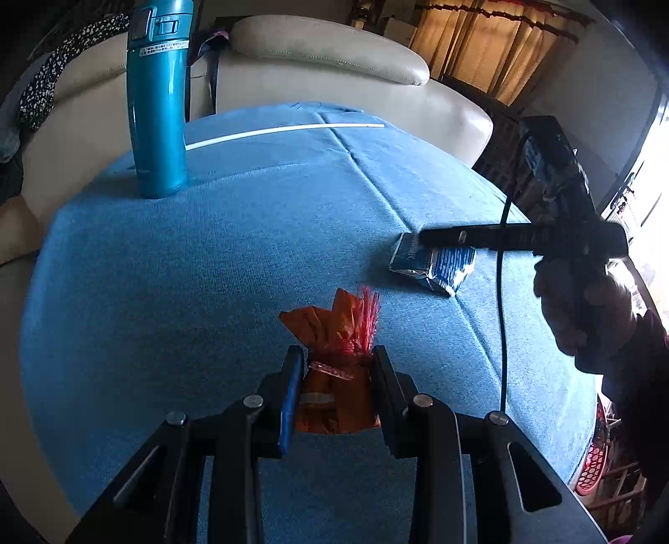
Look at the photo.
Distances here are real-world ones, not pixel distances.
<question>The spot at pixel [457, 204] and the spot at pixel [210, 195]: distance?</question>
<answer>About 35.6 cm, straight-line.</answer>
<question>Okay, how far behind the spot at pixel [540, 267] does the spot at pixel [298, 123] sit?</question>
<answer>Around 26.1 cm, I think.</answer>
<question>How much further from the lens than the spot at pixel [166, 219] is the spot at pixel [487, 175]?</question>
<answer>146.5 cm farther.</answer>
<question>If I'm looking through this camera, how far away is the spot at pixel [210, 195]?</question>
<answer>23.4 cm from the camera.</answer>
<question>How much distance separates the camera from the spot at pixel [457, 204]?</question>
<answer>The camera is 36.6 cm from the spot at pixel [457, 204].</answer>
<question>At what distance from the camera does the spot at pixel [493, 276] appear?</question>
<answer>Looks like 27.7 cm.</answer>
